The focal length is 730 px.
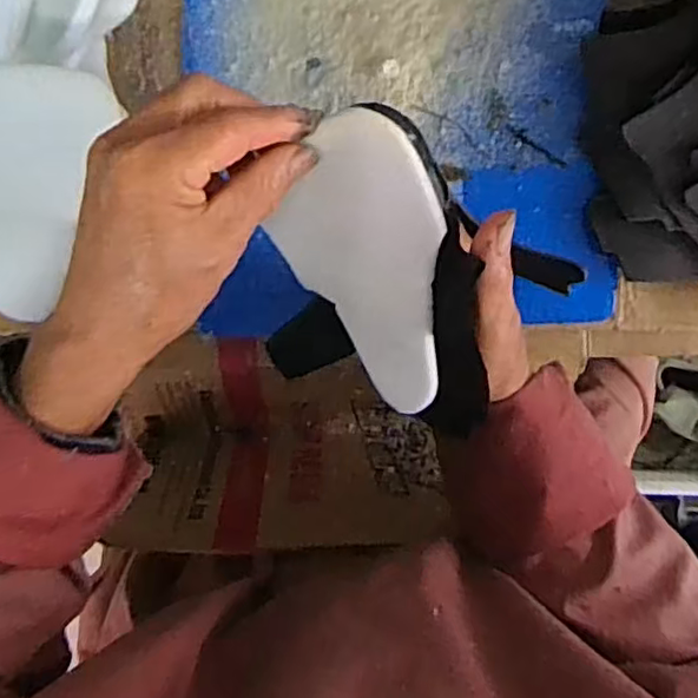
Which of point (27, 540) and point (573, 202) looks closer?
point (27, 540)

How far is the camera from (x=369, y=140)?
0.323 m

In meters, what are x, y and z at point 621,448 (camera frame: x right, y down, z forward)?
(0.235, 0.086, 0.632)

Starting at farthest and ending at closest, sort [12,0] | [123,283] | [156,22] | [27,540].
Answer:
1. [156,22]
2. [12,0]
3. [27,540]
4. [123,283]

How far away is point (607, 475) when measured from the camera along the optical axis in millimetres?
405

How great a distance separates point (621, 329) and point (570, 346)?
3.8 centimetres

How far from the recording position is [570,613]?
394mm

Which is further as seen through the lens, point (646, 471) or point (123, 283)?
point (646, 471)

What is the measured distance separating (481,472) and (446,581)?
0.208 feet

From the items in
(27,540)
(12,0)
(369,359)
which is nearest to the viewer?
(27,540)

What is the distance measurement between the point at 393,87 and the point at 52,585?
37.8 cm

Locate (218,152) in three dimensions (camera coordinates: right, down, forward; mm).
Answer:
(-52, -79, 295)

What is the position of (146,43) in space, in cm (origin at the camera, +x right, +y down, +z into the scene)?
(-14.3, -21.7, 52.0)

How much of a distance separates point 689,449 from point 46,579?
1.030 m

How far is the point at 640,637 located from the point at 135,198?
1.092 feet

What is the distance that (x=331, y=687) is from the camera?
321mm

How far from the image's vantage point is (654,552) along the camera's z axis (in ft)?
1.358

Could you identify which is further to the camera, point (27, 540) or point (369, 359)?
point (369, 359)

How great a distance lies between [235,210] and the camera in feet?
1.024

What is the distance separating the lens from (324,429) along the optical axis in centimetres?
60.4

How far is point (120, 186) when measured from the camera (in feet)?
0.927

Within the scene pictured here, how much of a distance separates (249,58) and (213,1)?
0.151 ft

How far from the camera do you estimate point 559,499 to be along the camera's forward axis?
394mm
